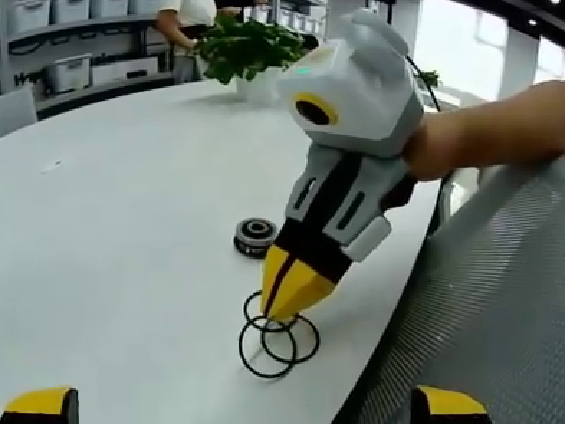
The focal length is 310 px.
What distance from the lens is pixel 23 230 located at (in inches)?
11.07

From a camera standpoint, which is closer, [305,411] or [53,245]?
[305,411]

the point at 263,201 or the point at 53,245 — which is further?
the point at 263,201

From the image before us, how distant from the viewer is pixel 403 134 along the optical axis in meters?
0.16

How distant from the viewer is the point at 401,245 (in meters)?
0.34

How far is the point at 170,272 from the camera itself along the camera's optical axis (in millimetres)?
257

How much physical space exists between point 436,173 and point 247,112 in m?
0.68

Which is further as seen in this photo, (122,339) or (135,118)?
(135,118)

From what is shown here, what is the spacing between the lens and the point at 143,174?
0.42 m

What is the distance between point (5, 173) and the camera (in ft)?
1.41

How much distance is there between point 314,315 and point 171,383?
0.12 metres

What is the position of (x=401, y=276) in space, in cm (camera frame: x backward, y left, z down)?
(-28.9, -12.3, 6.2)

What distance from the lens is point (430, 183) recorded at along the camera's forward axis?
0.52m

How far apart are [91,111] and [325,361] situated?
105.2 centimetres

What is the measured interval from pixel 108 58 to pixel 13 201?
8.917ft

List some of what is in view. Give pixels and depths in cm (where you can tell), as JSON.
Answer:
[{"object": "plant", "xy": [250, 48], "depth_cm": 81.1}, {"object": "rings", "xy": [276, 339]}, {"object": "wheel", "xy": [259, 234], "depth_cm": 28.9}]

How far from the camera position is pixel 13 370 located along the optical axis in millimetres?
138

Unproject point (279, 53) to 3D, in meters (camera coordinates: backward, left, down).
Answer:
(-0.822, 0.000, -0.474)
